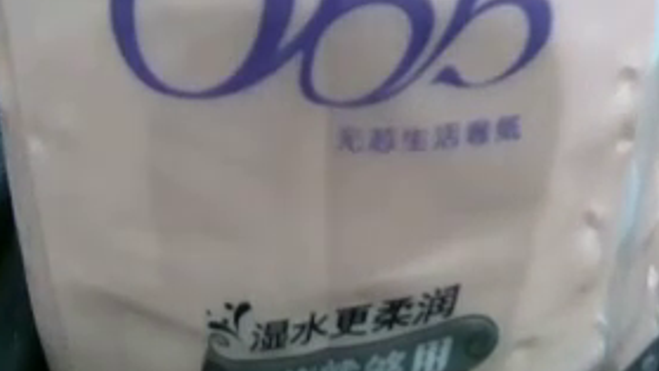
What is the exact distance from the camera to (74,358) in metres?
0.078

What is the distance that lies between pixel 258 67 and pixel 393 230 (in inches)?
0.74

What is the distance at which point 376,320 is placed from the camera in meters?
0.072

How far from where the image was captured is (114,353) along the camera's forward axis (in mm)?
76

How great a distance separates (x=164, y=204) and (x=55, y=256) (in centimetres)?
1.4

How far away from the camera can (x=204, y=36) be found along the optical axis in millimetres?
59

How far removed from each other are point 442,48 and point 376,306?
25 mm

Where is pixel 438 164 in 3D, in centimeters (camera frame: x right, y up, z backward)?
(0.9, 0.2, -6.5)

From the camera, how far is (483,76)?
6.2cm

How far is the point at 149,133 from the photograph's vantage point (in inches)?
2.50

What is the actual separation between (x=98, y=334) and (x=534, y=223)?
0.042 metres

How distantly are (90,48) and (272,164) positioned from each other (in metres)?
0.017

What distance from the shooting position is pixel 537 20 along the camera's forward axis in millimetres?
61

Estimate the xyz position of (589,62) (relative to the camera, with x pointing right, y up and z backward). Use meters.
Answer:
(0.021, 0.010, -0.064)

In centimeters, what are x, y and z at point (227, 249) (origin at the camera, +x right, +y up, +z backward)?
(-0.9, -0.6, -6.9)

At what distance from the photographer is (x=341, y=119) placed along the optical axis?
62 mm

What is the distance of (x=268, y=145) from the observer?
6.3cm
